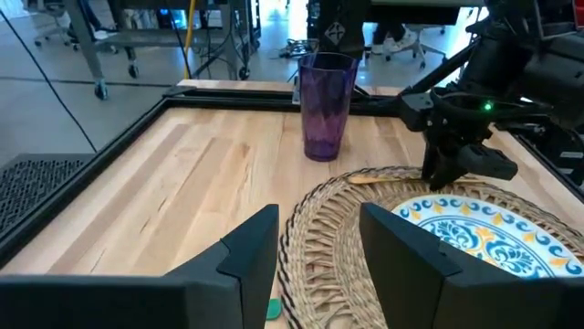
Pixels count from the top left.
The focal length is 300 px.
**Question:** Work out whether point (x=70, y=42) or point (x=271, y=216) is the more distant one.
**Answer:** Point (x=70, y=42) sits farther back.

**Question:** How much extra depth does point (x=274, y=45) have over point (x=151, y=181) (centimetres)?
**Answer:** About 359 centimetres further away.

**Question:** How far away does point (x=389, y=197) sit from the point where this was shot (centimetres)?
**Answer:** Somewhere near 42 centimetres.

**Question:** From this vantage point, how far off is point (x=277, y=30) (centimetres)?
**Answer:** It's about 472 centimetres away.

**Question:** What is the direct line distance between point (x=389, y=197) and point (x=271, y=216) (centimetres)?
**Answer:** approx 36 centimetres

**Question:** From this vantage point, how far off is point (x=12, y=130) (centimetres)?
**Answer:** About 212 centimetres.

